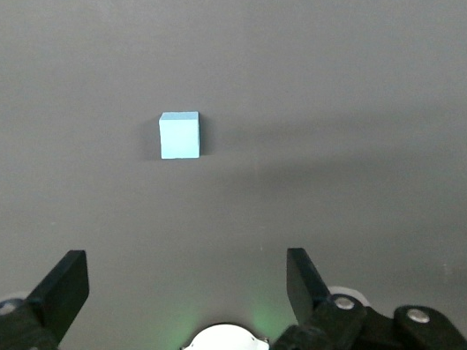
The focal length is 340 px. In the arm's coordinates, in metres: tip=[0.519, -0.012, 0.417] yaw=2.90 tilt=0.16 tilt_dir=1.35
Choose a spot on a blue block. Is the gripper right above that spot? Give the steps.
Blue block: pixel (178, 125)
Where the gripper would land: (202, 116)
Offset right in the image ≈ -0.035 m
Offset up in the image ≈ -0.003 m
Image right, in the arm's axes = (cos(yaw), sin(yaw)) = (cos(2.90), sin(2.90)) = (-0.971, 0.239)
Image up, in the arm's axes = (-sin(yaw), cos(yaw)) = (-0.239, -0.971)
Move = offset right * image right + offset up * image up = -0.035 * (-0.971, 0.239) + (-0.003) * (-0.239, -0.971) = (0.035, -0.005) m
New position = tip + move = (0.519, -0.012) + (0.035, -0.005) = (0.554, -0.017) m
Distance to move = sqrt(0.035^2 + (-0.005)^2) = 0.035 m
Lined up (within 0.02 m)? 0.035 >= 0.02, so no
